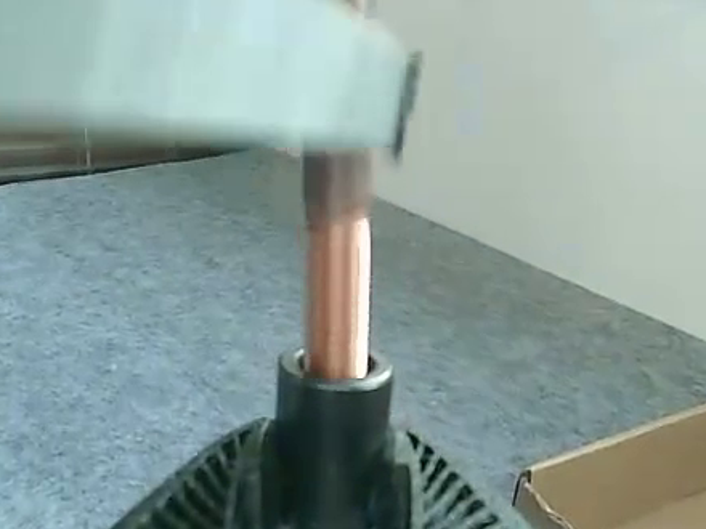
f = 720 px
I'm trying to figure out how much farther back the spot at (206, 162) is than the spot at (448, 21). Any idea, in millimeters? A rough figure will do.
161
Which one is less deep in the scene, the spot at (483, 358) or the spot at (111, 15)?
spot at (111, 15)
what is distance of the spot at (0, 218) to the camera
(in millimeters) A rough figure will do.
567
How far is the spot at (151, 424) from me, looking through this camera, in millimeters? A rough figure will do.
348
